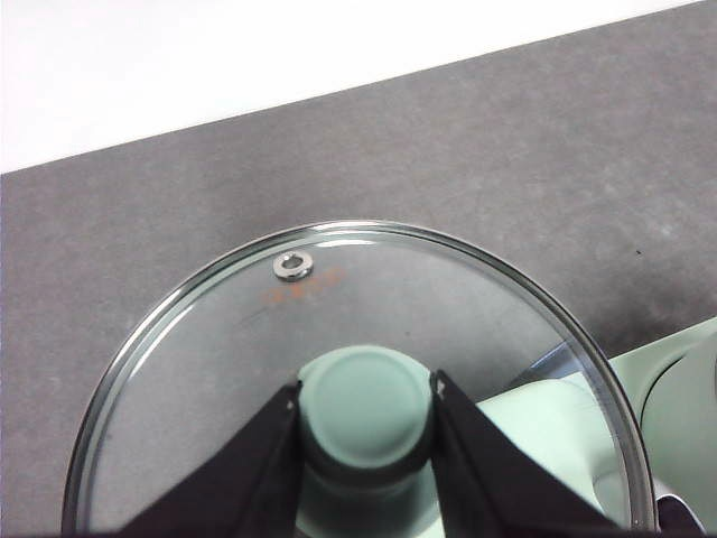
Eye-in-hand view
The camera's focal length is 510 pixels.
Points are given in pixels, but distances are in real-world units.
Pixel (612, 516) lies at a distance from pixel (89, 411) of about 14.8 centimetres.
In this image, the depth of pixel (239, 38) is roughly 45.4 centimetres.
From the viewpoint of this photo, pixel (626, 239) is 46.0 centimetres away.
